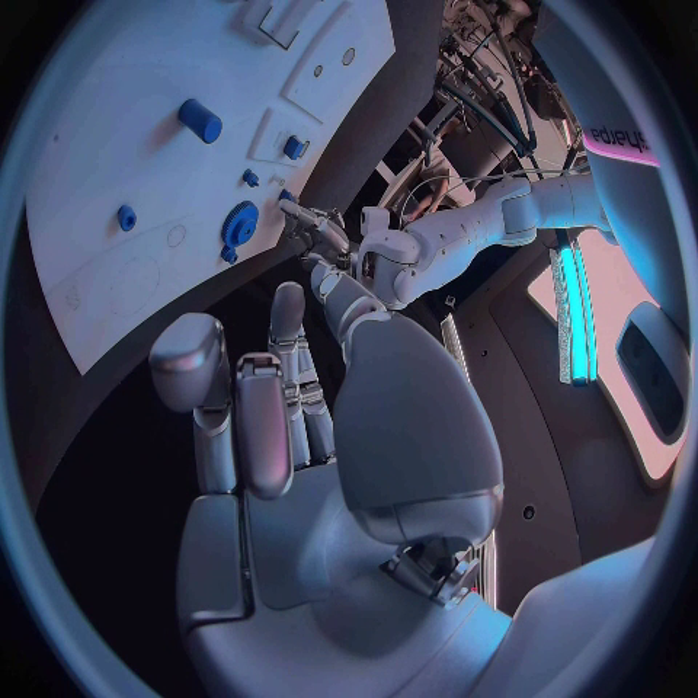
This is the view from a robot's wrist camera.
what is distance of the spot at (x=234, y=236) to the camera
0.227 meters

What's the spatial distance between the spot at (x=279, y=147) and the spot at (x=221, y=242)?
0.130 meters

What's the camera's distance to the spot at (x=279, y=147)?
0.186 meters

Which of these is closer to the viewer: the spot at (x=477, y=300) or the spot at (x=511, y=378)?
the spot at (x=511, y=378)

